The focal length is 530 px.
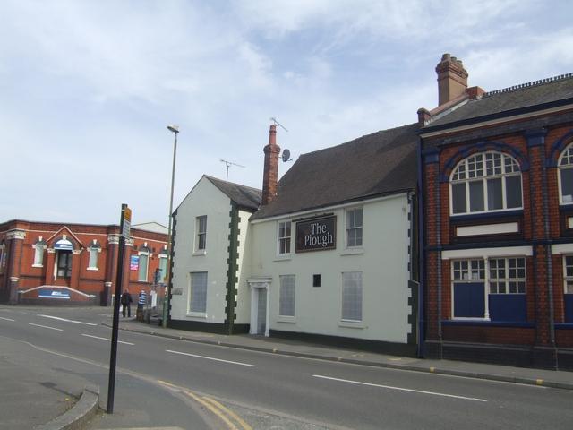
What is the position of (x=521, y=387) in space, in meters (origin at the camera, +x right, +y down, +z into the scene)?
(5.39, 3.95, 12.27)

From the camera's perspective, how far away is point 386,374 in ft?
45.8

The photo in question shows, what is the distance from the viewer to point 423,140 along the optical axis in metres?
18.5

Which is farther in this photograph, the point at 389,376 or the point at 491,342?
the point at 491,342

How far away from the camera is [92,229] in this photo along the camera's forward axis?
45500 millimetres

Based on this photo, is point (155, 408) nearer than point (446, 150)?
Yes

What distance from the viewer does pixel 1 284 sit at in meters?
45.8

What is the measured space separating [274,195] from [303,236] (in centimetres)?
440

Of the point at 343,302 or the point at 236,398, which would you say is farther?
the point at 343,302

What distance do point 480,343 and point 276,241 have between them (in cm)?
1064

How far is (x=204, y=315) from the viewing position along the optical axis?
25672 millimetres

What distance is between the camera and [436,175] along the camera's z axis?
17891mm

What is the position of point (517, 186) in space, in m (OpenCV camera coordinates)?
(7.03, -0.86, 16.31)

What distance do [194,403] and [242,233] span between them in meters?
16.5

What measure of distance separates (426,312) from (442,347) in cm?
121

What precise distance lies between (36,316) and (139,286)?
1725 centimetres

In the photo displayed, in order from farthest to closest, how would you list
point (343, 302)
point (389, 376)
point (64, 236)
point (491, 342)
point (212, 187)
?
1. point (64, 236)
2. point (212, 187)
3. point (343, 302)
4. point (491, 342)
5. point (389, 376)

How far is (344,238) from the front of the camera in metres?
20.9

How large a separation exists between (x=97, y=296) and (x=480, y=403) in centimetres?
4029

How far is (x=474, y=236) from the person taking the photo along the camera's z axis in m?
16.8

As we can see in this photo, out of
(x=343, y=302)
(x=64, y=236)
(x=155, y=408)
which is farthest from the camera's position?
(x=64, y=236)

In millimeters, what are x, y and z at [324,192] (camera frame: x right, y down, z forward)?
(1634, -980, 22969)

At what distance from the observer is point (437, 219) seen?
57.7 ft
